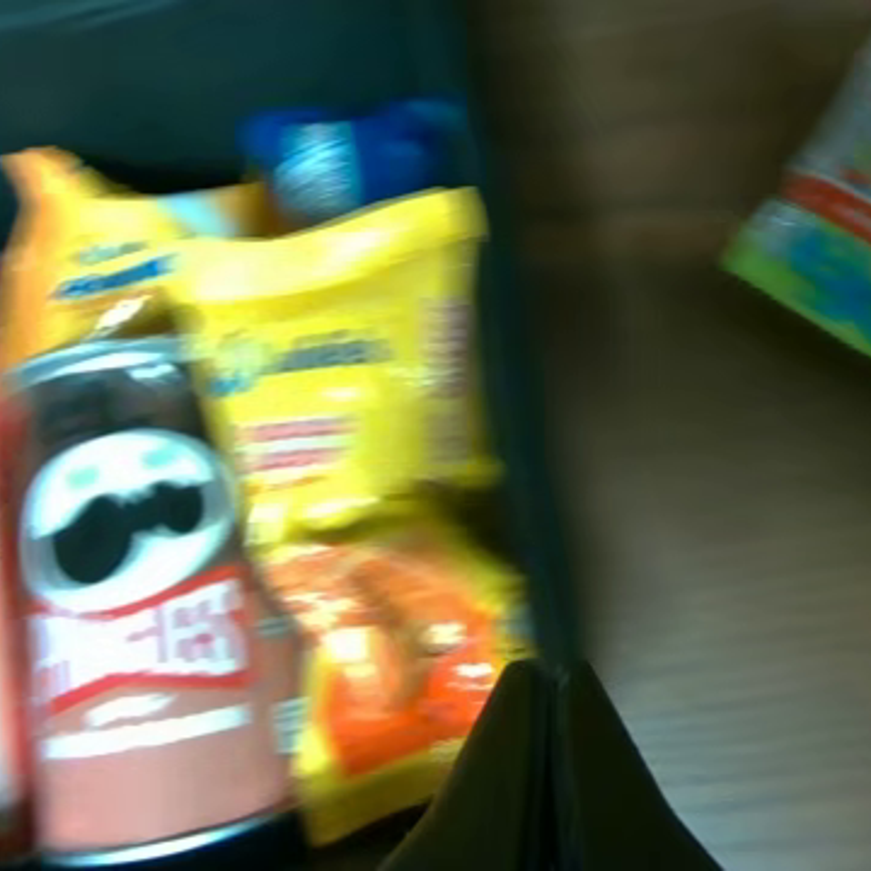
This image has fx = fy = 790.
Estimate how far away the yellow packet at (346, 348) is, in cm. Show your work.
Actual size ≈ 5.4 cm
Opposite edges: (322, 226), (378, 501)
Apparent size = sqrt((378 - 322)^2 + (501 - 226)^2) = 281 px
Depth = focal length * actual size / apparent size = 790 * 5.4 / 281 = 15.2 cm
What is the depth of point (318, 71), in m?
0.19
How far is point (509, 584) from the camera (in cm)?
15.7
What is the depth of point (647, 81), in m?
0.23
